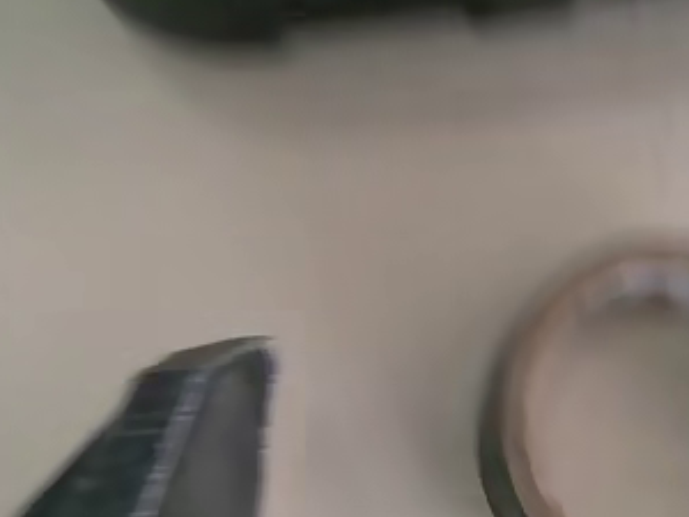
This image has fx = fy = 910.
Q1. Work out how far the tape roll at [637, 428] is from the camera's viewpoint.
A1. about 12.3 centimeters

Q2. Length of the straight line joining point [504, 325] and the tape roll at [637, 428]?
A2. about 2.5 centimeters

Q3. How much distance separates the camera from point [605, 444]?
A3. about 12.2 centimeters

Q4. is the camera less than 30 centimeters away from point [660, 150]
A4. yes

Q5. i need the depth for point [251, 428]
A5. about 10.2 centimeters

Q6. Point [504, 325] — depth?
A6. about 13.6 centimeters

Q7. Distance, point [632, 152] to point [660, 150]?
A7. about 0.5 centimeters

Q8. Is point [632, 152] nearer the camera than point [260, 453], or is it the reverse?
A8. point [260, 453]

